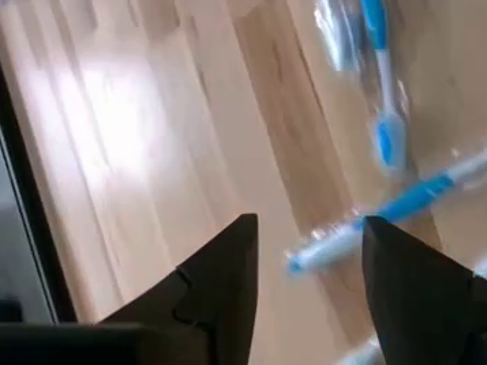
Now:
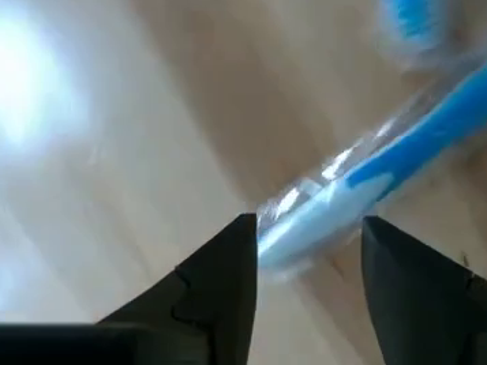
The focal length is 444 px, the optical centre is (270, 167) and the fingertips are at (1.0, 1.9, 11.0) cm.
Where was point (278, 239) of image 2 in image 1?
[314, 253]
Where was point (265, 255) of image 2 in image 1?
[304, 260]
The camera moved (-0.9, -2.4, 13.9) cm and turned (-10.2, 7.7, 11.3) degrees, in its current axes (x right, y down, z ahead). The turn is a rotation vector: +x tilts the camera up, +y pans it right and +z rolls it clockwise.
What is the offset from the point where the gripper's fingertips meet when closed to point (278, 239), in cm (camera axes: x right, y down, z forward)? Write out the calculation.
Same point in image 1: (314, 253)
Lens distortion: small
Corrected for the turn = (314, 253) rotated by (10.2, -7.7, -11.3) degrees = (262, 169)
Parallax in y = 169 - 239 = -70 px
Pixels from centre = 169 - 167 = 2 px
Depth = (focal length × move down - pixels from centre × move ahead) / parallax = (444 × (-2.4) - 2 × 13.9) / (-70) = (-1065.6 - 27.8) / (-70) = -1093.4 / (-70) = 15.6 cm
Right of the camera = (x - centre x) × depth / focal length = (278 - 270) × 15.6 / 444 = 0.3 cm
Down from the camera = (y - centre y) × depth / focal length = (239 - 167) × 15.6 / 444 = 2.5 cm
Offset = (right, down, depth) - fingertips = (0.3, 2.5, 15.6) - (1.0, 1.9, 11.0) = (-0.7, 0.6, 4.6) cm
Is that point where the fingertips would close? no
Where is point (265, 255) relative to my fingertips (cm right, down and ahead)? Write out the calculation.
Same point in image 1: (304, 260)
Lens distortion: small
Corrected for the turn = (304, 260) rotated by (10.2, -7.7, -11.3) degrees = (254, 177)
Parallax in y = 177 - 255 = -78 px
Pixels from centre = 177 - 167 = 10 px
Depth = (focal length × move down - pixels from centre × move ahead) / parallax = (444 × (-2.4) - 10 × 13.9) / (-78) = (-1065.6 - 139) / (-78) = -1204.6 / (-78) = 15.4 cm
Right of the camera = (x - centre x) × depth / focal length = (265 - 270) × 15.4 / 444 = -0.2 cm
Down from the camera = (y - centre y) × depth / focal length = (255 - 167) × 15.4 / 444 = 3.1 cm
Offset = (right, down, depth) - fingertips = (-0.2, 3.1, 15.4) - (1.0, 1.9, 11.0) = (-1.2, 1.2, 4.4) cm
Is that point where the fingertips would close? no
